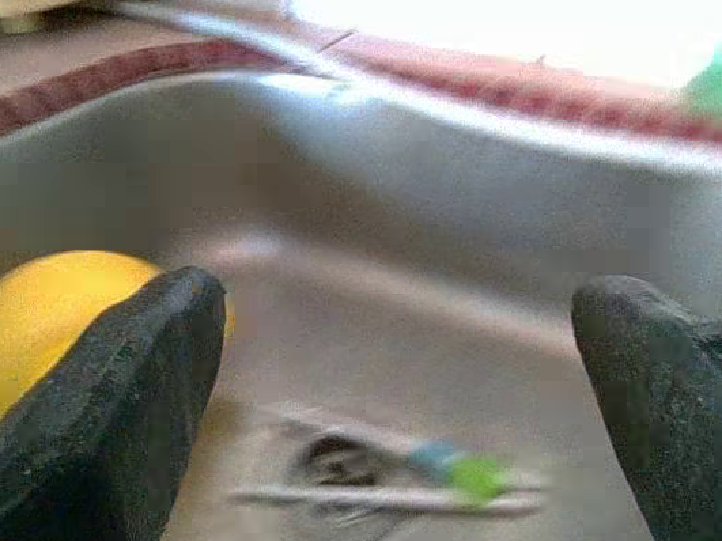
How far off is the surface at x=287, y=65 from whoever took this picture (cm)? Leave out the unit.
32.3
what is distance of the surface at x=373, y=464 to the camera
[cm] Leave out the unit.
29.2
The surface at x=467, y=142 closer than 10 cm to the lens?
no
